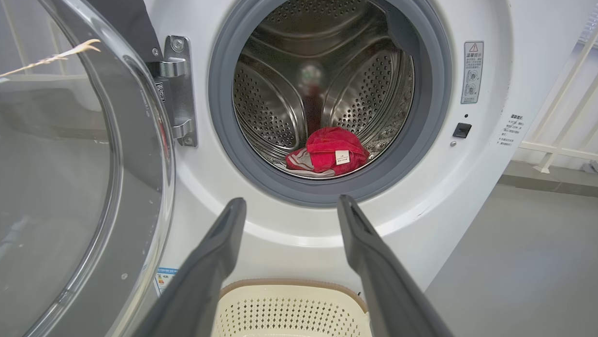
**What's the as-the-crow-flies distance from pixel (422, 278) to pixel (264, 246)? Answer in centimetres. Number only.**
32.7

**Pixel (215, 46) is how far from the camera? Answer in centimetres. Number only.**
25.4

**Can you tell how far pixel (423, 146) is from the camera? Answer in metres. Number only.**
0.338

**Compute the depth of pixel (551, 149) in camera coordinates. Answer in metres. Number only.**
1.092

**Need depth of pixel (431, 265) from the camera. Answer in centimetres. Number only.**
45.1

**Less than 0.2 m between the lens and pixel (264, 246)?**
No

